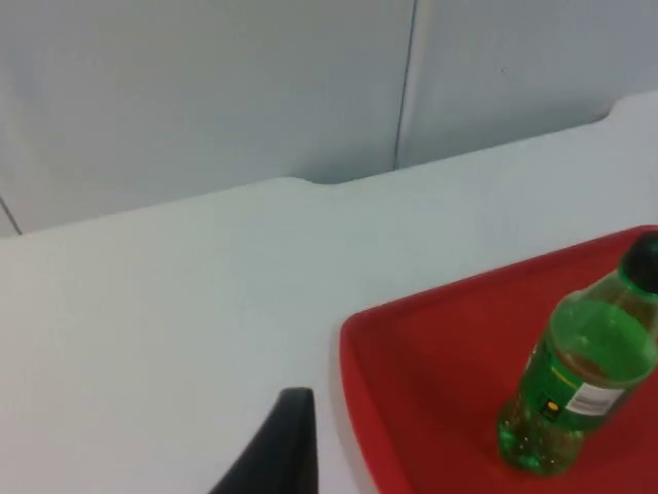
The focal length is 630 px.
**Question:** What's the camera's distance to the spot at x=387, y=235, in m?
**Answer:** around 0.638 m

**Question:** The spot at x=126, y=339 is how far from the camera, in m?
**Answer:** around 0.556 m

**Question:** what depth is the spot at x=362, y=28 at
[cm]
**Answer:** around 56.5 cm

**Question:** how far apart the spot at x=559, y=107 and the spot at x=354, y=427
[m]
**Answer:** around 0.472 m

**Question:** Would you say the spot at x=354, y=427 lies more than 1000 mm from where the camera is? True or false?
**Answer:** false

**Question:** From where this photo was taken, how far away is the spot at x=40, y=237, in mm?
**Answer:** around 626 mm

